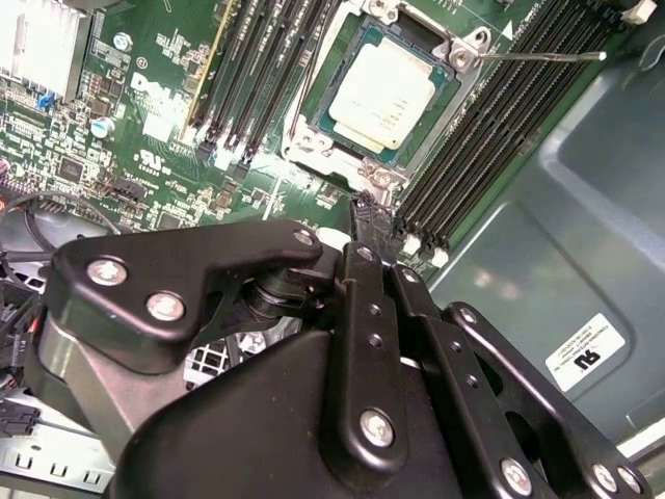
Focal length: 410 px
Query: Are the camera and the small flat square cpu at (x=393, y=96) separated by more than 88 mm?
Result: Yes
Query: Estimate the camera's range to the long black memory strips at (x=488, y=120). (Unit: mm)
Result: Depth: 214 mm.
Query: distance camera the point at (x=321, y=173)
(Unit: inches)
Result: I'd estimate 8.5 in.
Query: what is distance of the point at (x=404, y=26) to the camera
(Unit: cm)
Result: I'd estimate 19.0 cm.
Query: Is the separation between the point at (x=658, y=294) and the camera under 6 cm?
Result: No
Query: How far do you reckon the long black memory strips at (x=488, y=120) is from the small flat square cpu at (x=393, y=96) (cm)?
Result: That's roughly 5.4 cm.
